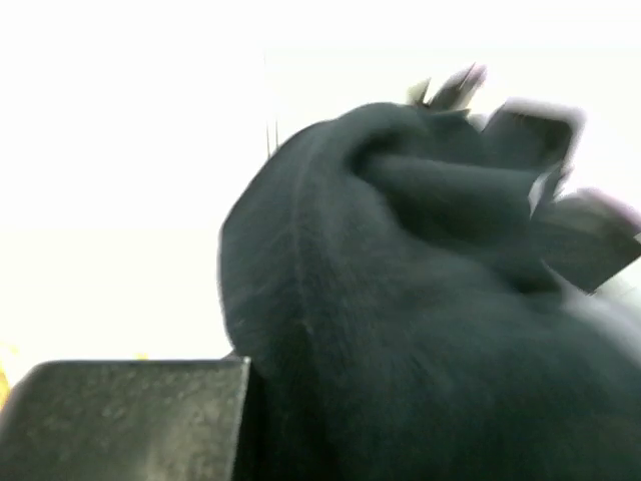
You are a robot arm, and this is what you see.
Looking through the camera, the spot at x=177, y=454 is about 38 millimetres away.
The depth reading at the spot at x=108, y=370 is 34 millimetres.
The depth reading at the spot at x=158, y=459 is 33 millimetres.
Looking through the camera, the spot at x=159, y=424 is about 34 millimetres away.
